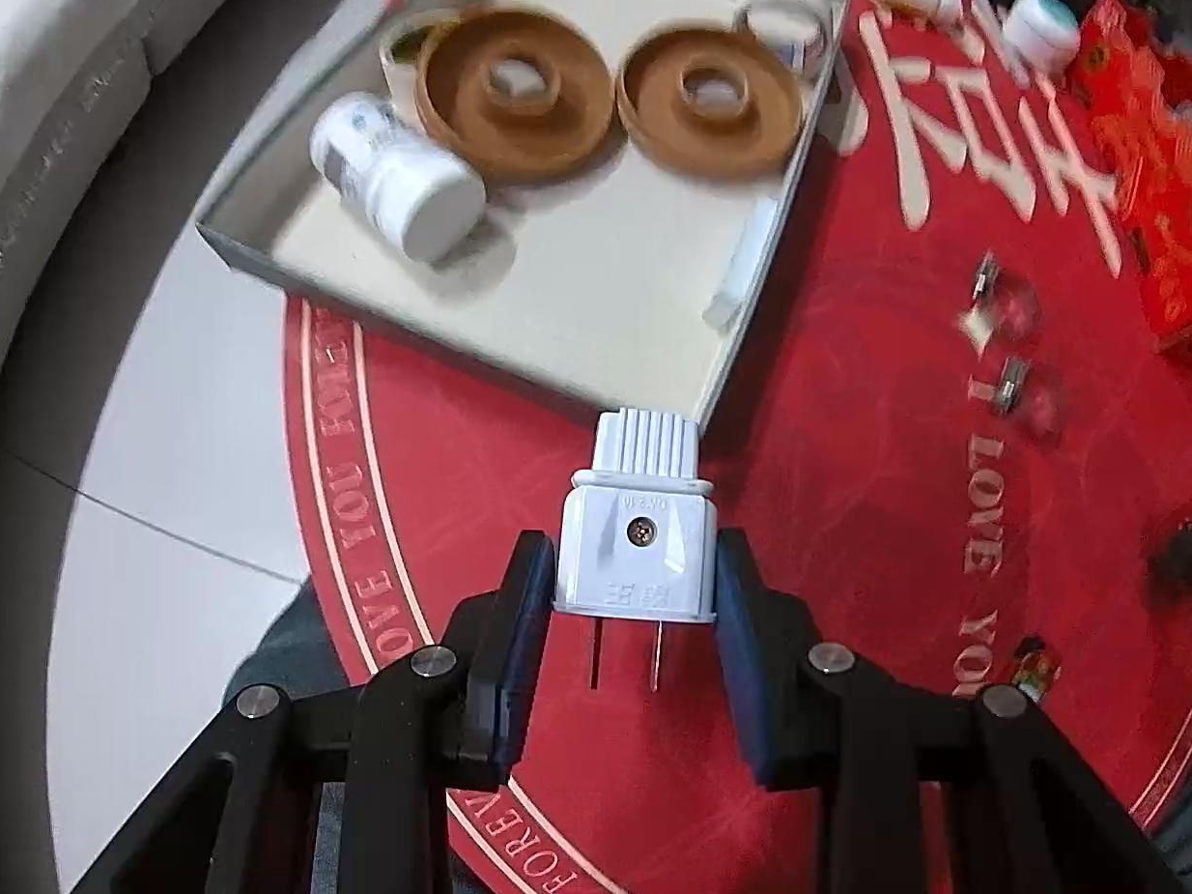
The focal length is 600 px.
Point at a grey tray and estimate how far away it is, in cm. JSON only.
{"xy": [548, 320], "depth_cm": 21.0}
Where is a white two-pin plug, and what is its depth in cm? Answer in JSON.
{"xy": [635, 504], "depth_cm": 10.7}
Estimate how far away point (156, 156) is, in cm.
70.8
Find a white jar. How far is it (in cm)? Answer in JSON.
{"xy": [784, 6], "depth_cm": 22.8}
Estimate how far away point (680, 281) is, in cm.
22.0
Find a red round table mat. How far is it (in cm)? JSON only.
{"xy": [837, 494], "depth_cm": 20.3}
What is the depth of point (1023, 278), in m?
0.248
